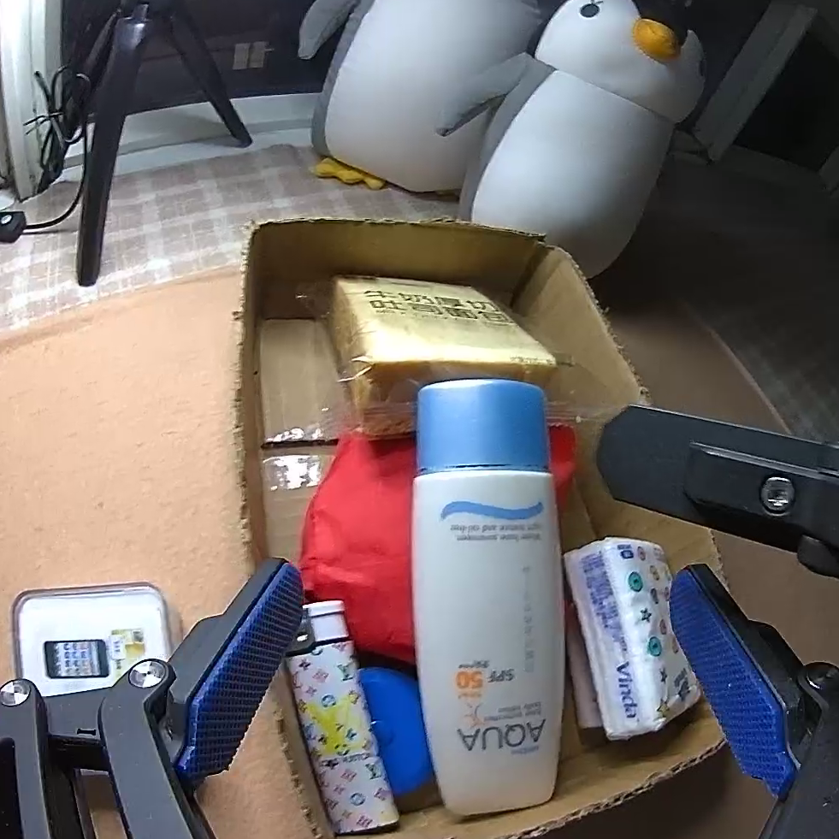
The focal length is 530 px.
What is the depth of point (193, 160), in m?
0.337
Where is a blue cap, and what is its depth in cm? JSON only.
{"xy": [472, 423], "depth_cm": 16.4}
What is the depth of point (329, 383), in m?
0.257
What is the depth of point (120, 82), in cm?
19.8
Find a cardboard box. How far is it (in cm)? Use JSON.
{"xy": [292, 408], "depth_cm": 24.2}
